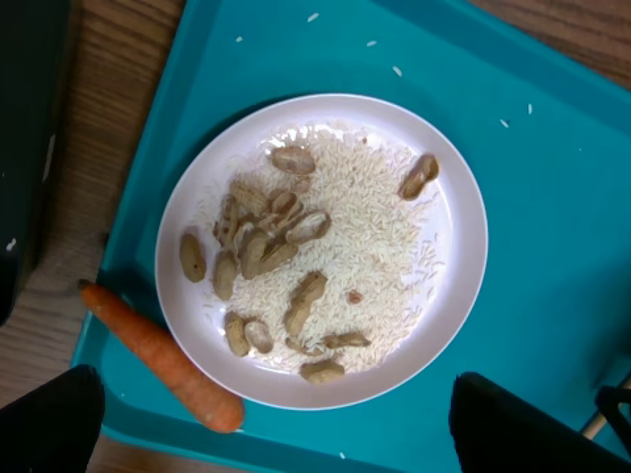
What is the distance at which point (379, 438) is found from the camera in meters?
0.310

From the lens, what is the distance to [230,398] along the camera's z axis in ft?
0.807

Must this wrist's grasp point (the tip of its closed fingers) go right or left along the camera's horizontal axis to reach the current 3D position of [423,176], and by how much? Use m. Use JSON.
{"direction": "right", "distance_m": 0.069}

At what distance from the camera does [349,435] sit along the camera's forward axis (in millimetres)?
304

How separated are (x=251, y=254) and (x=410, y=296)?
105 millimetres

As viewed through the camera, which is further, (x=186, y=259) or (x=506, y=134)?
(x=506, y=134)

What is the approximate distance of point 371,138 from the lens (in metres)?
0.234

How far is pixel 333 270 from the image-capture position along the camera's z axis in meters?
0.247

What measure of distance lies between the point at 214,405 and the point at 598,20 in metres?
0.306

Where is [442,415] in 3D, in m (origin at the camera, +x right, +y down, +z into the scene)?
(0.091, 0.129, 0.314)

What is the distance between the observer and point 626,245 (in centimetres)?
29.8

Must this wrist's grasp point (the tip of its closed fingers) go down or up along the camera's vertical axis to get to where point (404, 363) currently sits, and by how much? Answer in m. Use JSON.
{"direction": "down", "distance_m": 0.046}

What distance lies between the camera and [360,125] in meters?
0.230

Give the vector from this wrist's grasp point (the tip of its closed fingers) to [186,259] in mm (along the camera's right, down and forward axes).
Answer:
(-62, -21, 134)

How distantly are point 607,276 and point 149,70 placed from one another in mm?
316

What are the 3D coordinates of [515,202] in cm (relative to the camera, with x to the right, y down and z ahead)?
(12.2, -2.0, 27.1)

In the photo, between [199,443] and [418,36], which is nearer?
[418,36]

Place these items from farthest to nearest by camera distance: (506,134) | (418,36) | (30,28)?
(506,134) → (418,36) → (30,28)

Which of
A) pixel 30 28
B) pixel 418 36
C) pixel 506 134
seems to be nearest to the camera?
pixel 30 28

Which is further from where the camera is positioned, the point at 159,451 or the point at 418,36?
the point at 159,451

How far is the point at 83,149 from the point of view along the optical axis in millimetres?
213

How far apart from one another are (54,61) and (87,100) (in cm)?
2.2

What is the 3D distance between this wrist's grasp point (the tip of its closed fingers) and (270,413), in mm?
209

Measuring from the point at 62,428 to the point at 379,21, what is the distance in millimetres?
221

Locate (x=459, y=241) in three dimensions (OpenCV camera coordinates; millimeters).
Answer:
(85, 3, 261)

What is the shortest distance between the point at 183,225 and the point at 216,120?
2.28 inches

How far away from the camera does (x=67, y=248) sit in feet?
0.743
